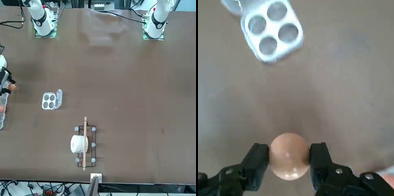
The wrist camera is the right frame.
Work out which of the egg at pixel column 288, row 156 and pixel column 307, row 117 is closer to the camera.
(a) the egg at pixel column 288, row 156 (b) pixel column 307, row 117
(a) the egg at pixel column 288, row 156
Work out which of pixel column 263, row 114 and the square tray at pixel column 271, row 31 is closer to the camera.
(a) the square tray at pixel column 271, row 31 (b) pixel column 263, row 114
(a) the square tray at pixel column 271, row 31
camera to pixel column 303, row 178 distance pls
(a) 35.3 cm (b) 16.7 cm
(a) 35.3 cm
